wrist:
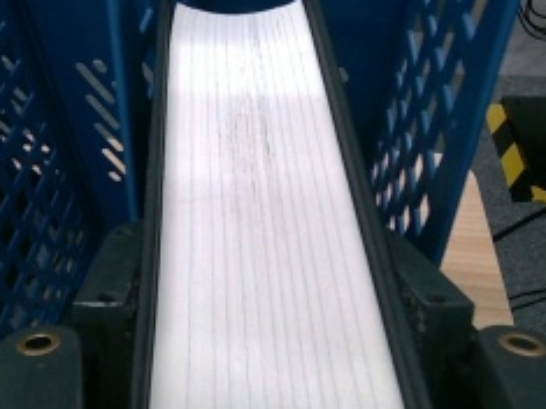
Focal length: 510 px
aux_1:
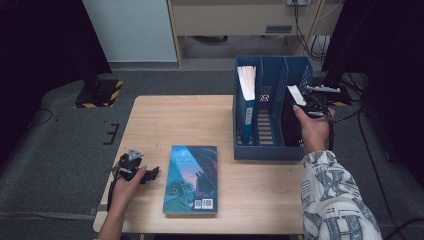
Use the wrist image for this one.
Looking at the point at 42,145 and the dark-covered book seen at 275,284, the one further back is the point at 42,145.
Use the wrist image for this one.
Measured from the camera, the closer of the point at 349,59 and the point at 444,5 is the point at 444,5.
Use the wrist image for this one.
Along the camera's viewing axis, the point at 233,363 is 3 in out.
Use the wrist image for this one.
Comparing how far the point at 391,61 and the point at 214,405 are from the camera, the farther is the point at 391,61.
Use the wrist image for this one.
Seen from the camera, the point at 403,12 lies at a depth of 8 in.
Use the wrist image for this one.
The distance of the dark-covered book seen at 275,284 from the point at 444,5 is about 4 in.
